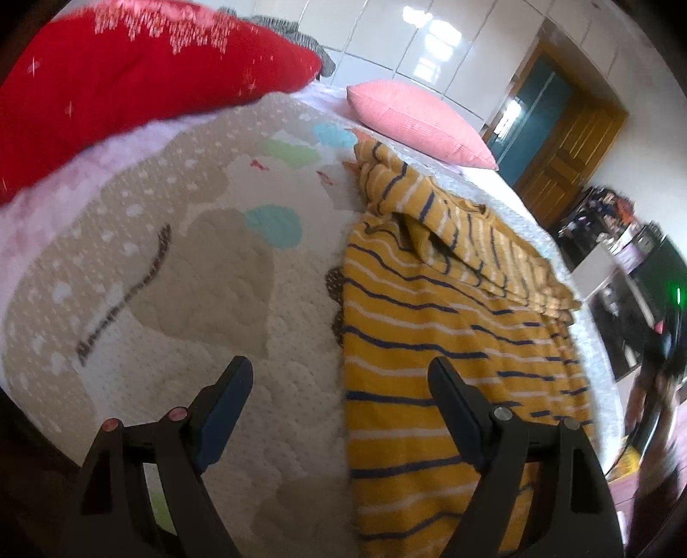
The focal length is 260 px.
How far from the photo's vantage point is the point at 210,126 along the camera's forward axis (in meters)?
0.30

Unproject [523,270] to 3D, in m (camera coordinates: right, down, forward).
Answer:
(0.254, -0.024, 0.304)

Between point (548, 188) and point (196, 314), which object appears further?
point (548, 188)

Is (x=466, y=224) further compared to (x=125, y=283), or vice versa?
(x=466, y=224)

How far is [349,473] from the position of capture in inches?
4.49

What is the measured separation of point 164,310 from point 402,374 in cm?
15.1

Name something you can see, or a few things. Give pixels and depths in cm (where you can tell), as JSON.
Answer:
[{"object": "pink pillow", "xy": [417, 120], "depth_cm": 51.4}, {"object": "quilted bedspread", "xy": [180, 265], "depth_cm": 15.5}, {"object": "red blanket", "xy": [129, 81]}, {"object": "wooden door", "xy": [567, 150]}]

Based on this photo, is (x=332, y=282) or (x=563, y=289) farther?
(x=563, y=289)

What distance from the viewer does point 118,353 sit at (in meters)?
0.10

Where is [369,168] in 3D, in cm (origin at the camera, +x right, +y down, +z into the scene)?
(3.5, -14.5, 29.6)

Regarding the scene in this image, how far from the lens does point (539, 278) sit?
314 millimetres

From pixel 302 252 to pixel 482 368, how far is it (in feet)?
0.56

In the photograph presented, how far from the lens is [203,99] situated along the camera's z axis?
12.01 inches

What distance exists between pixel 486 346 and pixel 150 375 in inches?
9.76

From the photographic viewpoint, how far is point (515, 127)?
7.389 ft

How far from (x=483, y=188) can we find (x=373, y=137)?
346mm

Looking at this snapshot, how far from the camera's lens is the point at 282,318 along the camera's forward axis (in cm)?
16.0

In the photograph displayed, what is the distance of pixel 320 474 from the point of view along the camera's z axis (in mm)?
109
